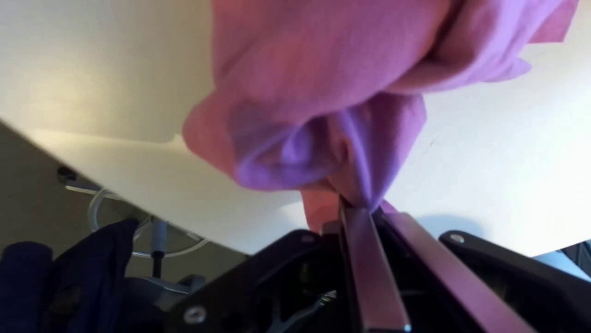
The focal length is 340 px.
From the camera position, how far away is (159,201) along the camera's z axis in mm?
207

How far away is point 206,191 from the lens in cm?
21.1

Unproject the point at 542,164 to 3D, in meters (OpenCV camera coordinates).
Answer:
(0.210, -0.003, 0.291)

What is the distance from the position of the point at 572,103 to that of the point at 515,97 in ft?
0.190

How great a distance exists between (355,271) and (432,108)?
15.8cm

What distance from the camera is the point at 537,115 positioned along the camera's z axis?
24.8 cm

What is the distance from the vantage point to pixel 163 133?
17.7 cm

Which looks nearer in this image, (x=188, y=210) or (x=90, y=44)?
(x=90, y=44)

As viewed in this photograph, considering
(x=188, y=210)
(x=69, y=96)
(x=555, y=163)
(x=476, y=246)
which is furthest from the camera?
(x=555, y=163)

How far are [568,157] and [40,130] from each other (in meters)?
0.380

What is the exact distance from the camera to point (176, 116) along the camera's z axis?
0.173 meters

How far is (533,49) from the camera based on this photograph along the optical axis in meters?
0.206

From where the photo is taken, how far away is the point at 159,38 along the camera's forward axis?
0.147m

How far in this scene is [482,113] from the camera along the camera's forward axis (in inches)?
9.10

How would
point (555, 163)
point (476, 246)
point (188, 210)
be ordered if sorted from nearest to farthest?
point (476, 246)
point (188, 210)
point (555, 163)

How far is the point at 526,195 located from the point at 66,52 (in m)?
0.365

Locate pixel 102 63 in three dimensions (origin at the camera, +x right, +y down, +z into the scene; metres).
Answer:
(-0.084, -0.045, 0.147)

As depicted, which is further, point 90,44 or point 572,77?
point 572,77

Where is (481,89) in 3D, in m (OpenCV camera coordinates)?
(0.118, -0.050, 0.217)

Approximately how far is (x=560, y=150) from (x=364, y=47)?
0.263 metres

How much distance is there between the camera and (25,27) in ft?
0.432

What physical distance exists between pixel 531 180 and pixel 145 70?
32.1cm

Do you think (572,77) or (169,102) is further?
(572,77)
